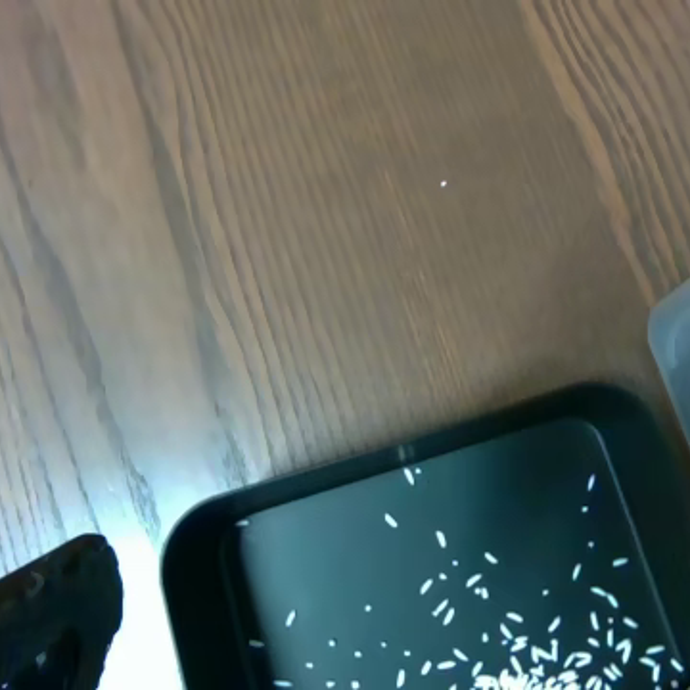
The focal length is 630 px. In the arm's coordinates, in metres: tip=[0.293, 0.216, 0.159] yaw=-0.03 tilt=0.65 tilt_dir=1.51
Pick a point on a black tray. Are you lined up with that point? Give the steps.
Black tray: at (290, 547)
Where the gripper would land if lowered straight down: (390, 507)
Gap right in the picture ≈ -0.042 m
Gap up in the picture ≈ -0.016 m
Picture right, in the arm's axes = (cos(yaw), sin(yaw)) = (cos(-0.03), sin(-0.03)) = (1.000, -0.030)
Picture up, in the arm's axes = (-sin(yaw), cos(yaw)) = (0.030, 1.000)
Move = gap right · picture right + gap up · picture up = -0.042 · (1.000, -0.030) + (-0.016) · (0.030, 1.000) = (-0.042, -0.015) m
Goal = tip + move = (0.293, 0.216) + (-0.042, -0.015) = (0.251, 0.201) m
Length of the move = √((-0.042)² + (-0.015)²) = 0.045 m
Lined up (within 0.02 m)? 0.045 ≥ 0.02, so no
